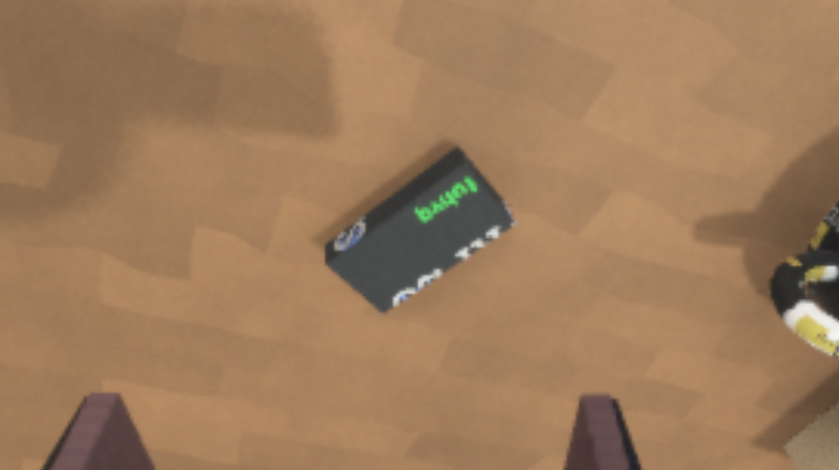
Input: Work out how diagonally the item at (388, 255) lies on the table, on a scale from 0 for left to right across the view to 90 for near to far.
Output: 38°.
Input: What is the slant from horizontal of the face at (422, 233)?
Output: 0°.
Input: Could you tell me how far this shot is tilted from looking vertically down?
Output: 34°.
